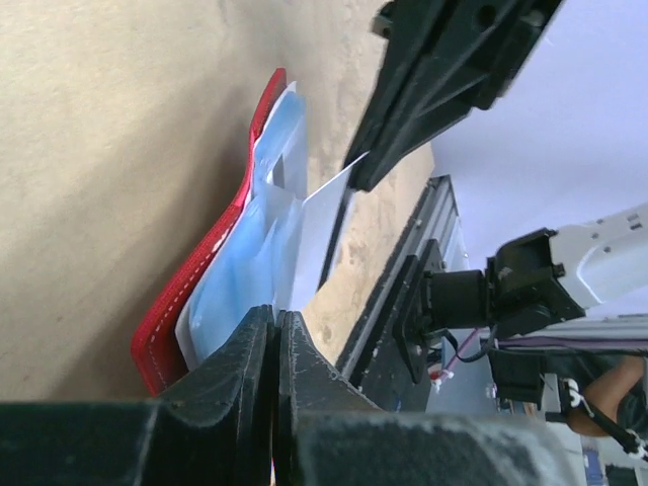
Question: Point 486,78 and point 242,254: which one is nearer to the camera?
Answer: Point 242,254

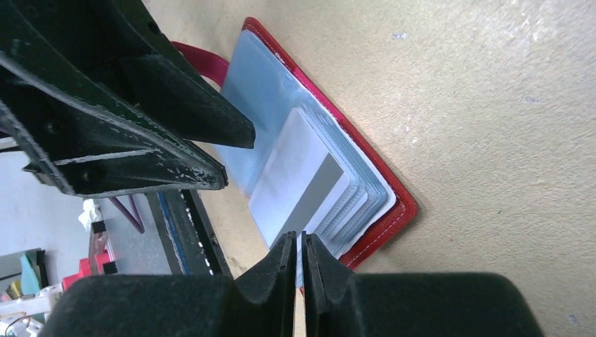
Question: Point 426,144 and point 576,118: which one is nearer to the camera?
Answer: Point 576,118

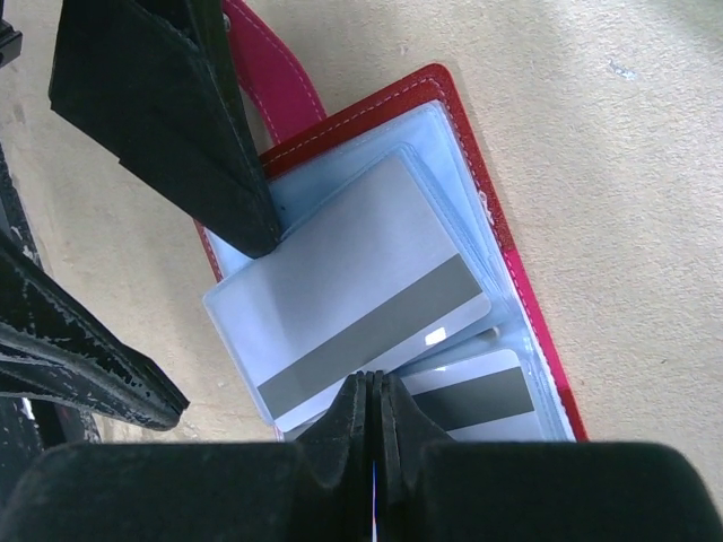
Question: Point 236,253 and point 498,171: which one is nearer to the camera?
Answer: Point 498,171

